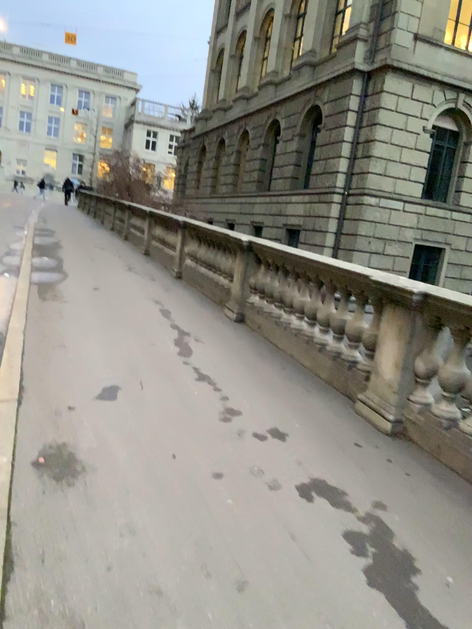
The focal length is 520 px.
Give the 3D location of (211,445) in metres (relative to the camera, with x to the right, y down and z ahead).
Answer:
(-0.15, 0.85, 3.24)

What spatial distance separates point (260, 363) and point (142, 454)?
7.01ft

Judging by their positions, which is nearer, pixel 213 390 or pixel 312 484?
pixel 312 484

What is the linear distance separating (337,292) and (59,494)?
3055 millimetres

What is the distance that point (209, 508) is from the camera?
2.57 meters

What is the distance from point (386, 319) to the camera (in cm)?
382

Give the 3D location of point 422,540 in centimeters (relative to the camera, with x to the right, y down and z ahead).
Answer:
(91, 112, 253)

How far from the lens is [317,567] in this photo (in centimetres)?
224

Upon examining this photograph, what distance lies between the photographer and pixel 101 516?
7.85 ft

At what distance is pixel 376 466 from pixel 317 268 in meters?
2.19

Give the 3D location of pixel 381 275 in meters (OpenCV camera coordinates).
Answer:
(1.08, -0.24, 3.87)

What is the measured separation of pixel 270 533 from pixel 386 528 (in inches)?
23.8

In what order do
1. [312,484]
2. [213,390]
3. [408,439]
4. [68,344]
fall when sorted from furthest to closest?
[68,344], [213,390], [408,439], [312,484]

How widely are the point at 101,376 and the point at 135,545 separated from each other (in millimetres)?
2033

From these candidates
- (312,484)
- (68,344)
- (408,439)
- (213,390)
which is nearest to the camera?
(312,484)

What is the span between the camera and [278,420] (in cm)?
373

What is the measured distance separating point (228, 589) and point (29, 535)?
0.86 m

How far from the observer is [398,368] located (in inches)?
146

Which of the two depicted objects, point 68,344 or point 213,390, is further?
point 68,344

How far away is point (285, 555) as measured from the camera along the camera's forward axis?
2.30m

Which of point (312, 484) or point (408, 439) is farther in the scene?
point (408, 439)

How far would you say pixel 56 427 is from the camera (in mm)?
3184

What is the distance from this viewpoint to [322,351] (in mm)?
4820
